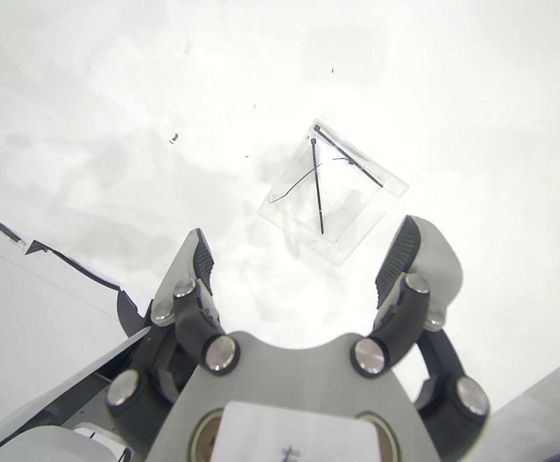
how about pixel (x=411, y=62), is it farther than 0.4 m from the camera
Answer yes or no. no
Work out how far pixel (x=225, y=302) is from pixel (x=348, y=215). 0.193 m
Could you work out the distance between pixel (x=347, y=266) and pixel (x=144, y=56)? 0.293 m
Relative to the camera, is pixel (x=82, y=322) nearer than pixel (x=225, y=302)? Answer yes or no. no
What depth does the camera see pixel (x=306, y=271) at? 0.232 m
